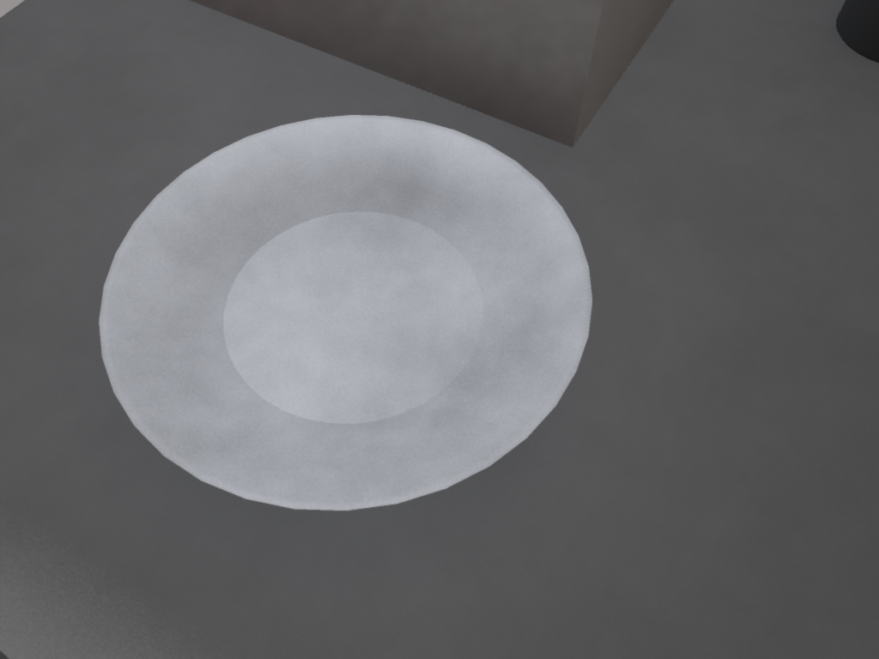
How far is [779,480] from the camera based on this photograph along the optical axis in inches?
9.79

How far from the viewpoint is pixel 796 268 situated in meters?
0.300

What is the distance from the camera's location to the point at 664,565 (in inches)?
9.15

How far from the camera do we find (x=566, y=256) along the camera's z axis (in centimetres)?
27.5

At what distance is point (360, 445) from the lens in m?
0.245

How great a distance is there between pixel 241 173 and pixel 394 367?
0.355 feet

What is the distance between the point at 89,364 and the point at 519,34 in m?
0.217

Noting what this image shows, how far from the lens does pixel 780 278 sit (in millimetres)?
297

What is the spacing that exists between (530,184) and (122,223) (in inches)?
6.81

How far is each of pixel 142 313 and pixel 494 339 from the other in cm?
12.8

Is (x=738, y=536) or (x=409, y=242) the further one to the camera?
(x=409, y=242)

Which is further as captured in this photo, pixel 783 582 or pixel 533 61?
pixel 533 61

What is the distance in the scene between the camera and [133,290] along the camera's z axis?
0.874ft

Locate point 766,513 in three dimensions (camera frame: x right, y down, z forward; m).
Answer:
(0.109, 0.061, 0.242)

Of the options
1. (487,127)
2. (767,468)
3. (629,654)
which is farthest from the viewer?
(487,127)

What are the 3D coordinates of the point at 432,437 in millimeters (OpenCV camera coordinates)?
(-2, 36, 243)

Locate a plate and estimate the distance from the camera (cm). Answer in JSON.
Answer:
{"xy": [345, 312], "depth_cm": 28.1}

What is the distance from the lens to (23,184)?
0.322m
